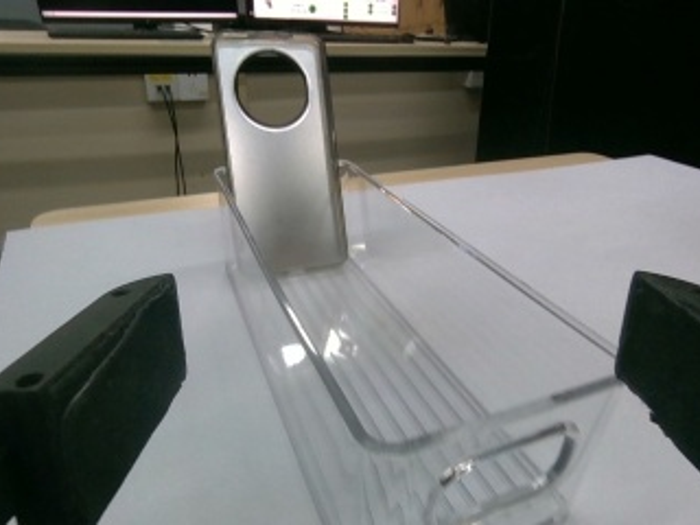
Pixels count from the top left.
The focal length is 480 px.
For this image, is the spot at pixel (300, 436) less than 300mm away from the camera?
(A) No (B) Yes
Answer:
B
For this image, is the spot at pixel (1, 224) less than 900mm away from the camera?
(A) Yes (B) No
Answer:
B
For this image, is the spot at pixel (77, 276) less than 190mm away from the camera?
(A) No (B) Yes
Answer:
A
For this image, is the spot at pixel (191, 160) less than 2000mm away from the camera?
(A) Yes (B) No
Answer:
A
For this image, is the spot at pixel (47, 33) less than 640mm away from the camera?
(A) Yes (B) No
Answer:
B
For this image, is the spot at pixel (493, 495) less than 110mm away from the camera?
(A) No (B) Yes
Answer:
A
